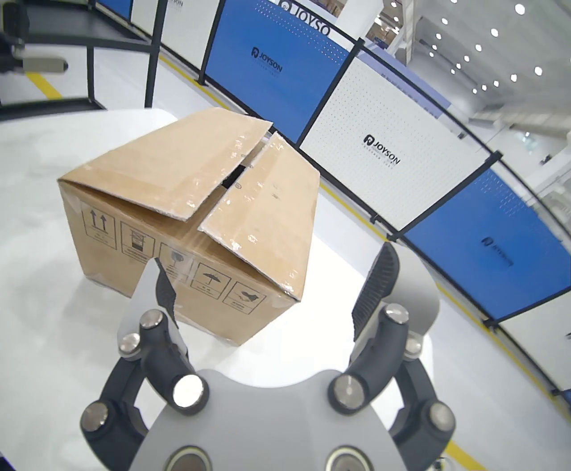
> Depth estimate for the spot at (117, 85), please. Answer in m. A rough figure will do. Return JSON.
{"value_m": 1.6}
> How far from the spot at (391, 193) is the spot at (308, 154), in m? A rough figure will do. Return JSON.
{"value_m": 1.0}
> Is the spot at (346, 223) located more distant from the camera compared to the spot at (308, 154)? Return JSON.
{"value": false}
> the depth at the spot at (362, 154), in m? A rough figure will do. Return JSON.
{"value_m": 2.2}
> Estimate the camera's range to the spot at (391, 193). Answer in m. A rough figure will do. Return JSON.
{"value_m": 2.2}
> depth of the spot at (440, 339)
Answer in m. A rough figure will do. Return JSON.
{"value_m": 1.6}
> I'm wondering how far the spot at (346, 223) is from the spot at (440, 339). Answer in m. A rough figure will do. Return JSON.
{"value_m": 1.2}
